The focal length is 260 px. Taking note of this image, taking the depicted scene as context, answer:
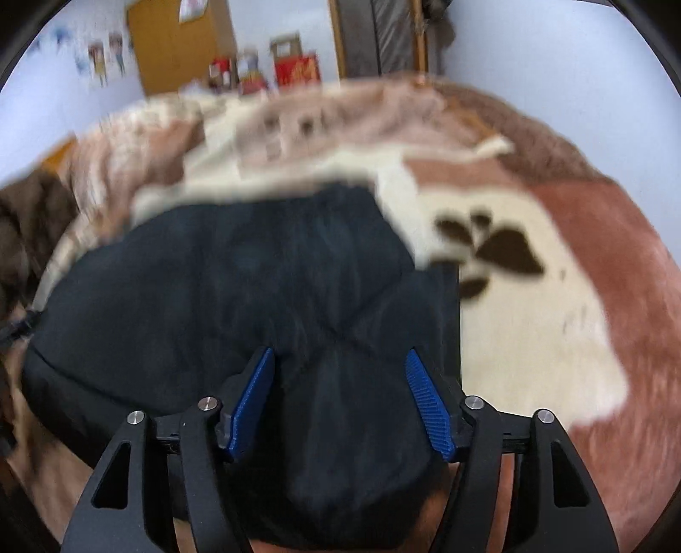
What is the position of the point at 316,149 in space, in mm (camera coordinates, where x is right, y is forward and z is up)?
(-39, 408, 234)

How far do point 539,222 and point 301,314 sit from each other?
0.263 m

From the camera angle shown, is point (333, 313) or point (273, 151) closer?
point (333, 313)

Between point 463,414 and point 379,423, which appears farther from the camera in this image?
point 379,423

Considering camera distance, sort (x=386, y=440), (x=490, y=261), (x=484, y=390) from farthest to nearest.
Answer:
(x=490, y=261) > (x=484, y=390) > (x=386, y=440)

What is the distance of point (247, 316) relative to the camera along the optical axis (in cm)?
12.2

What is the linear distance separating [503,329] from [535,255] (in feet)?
0.296

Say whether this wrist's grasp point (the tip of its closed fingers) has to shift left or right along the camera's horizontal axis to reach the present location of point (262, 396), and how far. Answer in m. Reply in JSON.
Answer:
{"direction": "left", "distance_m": 0.030}

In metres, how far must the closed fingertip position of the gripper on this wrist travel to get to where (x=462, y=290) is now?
0.135

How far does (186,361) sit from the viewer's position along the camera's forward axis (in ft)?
0.358

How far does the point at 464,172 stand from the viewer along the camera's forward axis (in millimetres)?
303

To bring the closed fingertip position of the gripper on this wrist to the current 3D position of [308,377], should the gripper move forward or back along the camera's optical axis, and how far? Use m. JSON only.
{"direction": "back", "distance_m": 0.023}

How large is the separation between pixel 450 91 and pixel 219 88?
1761 millimetres

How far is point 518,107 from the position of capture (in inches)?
38.65

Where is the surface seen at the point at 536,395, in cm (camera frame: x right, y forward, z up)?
(14.2, 13.7, -7.9)

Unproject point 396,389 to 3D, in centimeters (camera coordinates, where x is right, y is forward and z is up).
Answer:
(2.4, 10.3, -4.4)

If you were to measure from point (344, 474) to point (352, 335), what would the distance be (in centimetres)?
6.1

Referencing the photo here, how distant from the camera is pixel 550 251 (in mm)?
192

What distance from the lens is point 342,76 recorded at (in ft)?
6.566

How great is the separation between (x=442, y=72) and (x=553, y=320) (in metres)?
2.765

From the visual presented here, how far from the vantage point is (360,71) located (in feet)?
6.886

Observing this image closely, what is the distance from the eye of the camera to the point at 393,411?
97 millimetres

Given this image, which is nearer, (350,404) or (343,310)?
(350,404)

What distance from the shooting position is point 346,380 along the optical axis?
0.105m

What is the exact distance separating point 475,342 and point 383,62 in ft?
10.107

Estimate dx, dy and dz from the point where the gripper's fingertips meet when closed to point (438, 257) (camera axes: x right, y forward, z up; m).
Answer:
(0.092, 0.103, 0.062)

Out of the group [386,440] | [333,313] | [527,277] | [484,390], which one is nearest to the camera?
[386,440]
